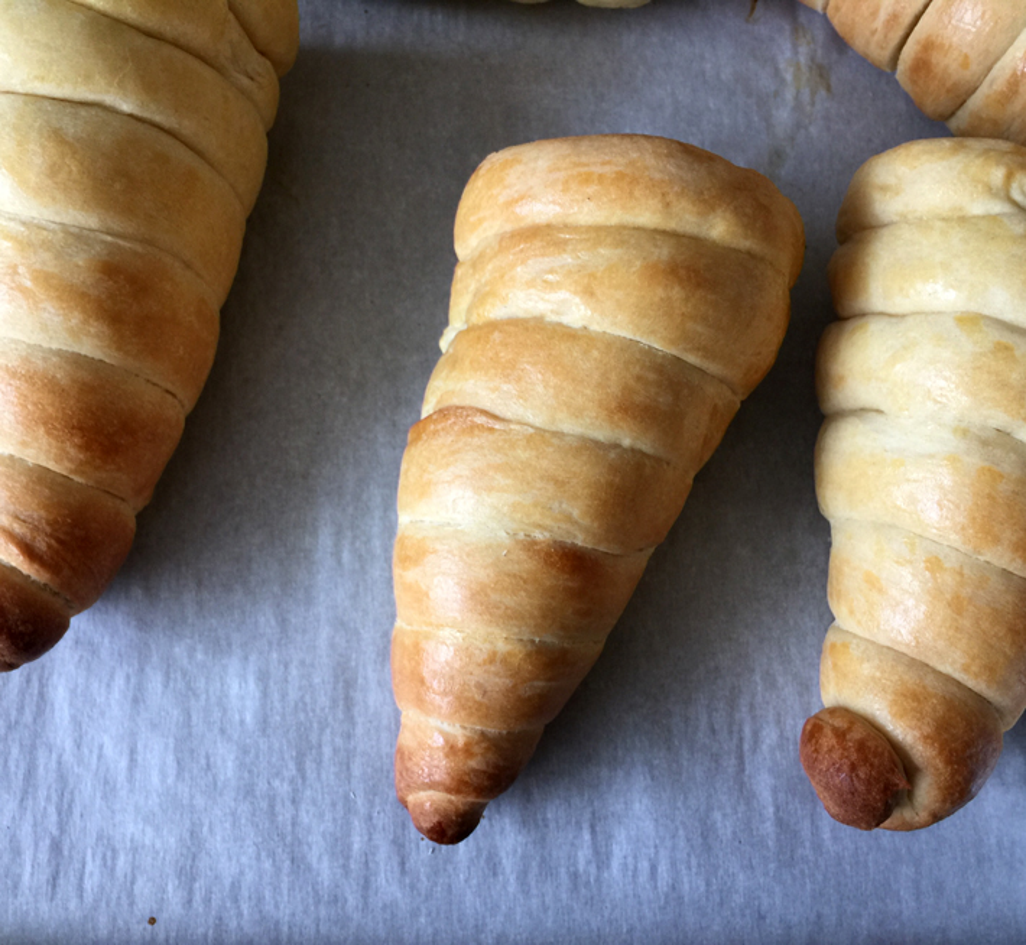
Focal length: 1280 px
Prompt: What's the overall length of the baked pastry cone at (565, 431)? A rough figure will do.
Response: Around 0.13 metres.

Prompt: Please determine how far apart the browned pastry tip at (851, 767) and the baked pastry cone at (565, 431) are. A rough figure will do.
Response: Around 0.08 metres.

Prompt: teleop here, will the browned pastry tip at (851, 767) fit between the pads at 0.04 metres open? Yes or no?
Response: Yes.

